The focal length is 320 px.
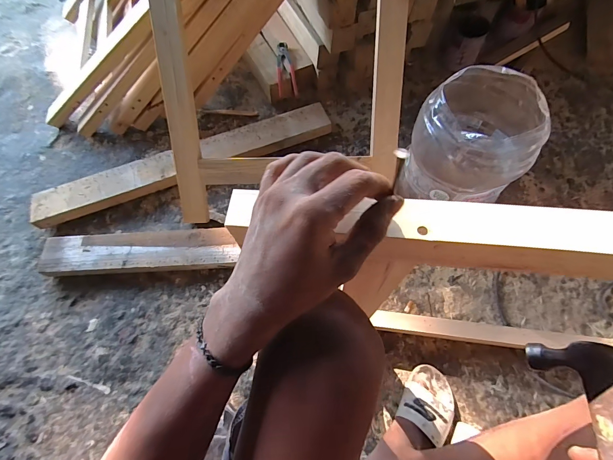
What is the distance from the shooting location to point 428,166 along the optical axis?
66.7 cm

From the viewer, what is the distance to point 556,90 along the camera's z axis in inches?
40.14

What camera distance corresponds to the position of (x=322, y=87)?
1.053 meters

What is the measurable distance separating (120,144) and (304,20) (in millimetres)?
697

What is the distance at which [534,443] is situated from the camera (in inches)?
15.05

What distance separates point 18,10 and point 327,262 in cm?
195.3

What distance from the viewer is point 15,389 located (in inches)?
28.43

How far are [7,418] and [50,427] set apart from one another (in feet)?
0.363

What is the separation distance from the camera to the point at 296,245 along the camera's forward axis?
187 millimetres

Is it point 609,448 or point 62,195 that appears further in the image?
point 62,195

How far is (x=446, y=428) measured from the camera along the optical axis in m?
0.622

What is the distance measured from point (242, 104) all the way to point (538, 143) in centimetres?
84.4

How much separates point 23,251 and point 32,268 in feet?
0.253

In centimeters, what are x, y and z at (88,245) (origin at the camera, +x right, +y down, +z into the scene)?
(-55.8, 4.1, 80.8)

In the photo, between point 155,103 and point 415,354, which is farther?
point 155,103

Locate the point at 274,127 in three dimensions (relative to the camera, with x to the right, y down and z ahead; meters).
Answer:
(-0.094, -0.305, 0.943)

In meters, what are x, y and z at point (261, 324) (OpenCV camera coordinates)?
(-0.030, 0.063, 0.210)

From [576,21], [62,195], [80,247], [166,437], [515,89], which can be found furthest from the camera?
[576,21]

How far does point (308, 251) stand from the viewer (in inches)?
7.52

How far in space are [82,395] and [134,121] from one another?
76.1 centimetres

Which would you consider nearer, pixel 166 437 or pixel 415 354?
pixel 166 437

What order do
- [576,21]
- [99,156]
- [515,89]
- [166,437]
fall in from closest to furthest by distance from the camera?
1. [166,437]
2. [515,89]
3. [99,156]
4. [576,21]

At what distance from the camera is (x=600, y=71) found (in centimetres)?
108.5
